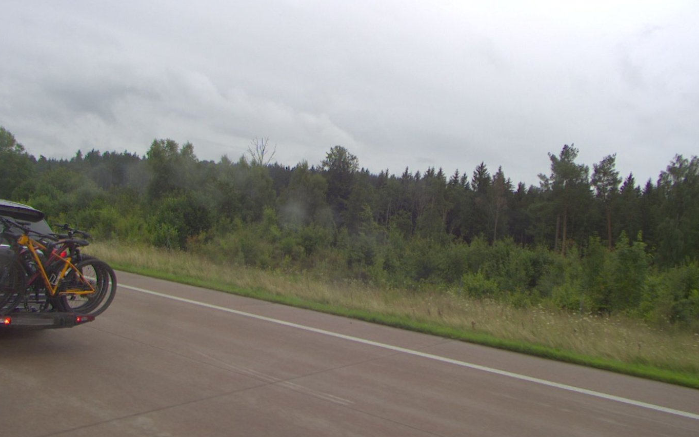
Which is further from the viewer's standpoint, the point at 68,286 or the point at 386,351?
the point at 386,351

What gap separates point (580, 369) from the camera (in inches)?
394

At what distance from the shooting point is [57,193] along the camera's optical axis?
2165 inches

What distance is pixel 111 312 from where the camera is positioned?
491 centimetres

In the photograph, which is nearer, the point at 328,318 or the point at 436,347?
the point at 436,347

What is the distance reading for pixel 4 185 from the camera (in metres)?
76.7

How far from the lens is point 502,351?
10777mm

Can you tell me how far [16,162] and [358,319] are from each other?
85.2 metres

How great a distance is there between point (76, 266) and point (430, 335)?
8.52 m

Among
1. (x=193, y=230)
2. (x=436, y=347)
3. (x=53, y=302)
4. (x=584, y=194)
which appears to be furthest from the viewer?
(x=584, y=194)

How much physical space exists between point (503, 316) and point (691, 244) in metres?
63.6

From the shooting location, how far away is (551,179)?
8030 centimetres

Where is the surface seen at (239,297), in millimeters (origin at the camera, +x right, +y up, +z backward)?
(-3146, -2174, -14235)

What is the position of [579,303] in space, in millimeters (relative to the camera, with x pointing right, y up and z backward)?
(11442, -4116, -25428)

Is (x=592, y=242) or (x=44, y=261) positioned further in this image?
(x=592, y=242)

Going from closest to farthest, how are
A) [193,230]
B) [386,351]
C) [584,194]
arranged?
[386,351] < [193,230] < [584,194]

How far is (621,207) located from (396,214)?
31240mm

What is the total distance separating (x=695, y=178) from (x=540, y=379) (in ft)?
227

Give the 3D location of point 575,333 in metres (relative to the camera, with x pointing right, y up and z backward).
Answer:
(7.27, -3.57, -16.35)

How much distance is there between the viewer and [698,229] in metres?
64.4

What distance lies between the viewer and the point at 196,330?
27.1 feet

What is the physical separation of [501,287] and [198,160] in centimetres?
5228

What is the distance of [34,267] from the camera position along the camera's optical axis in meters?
4.25
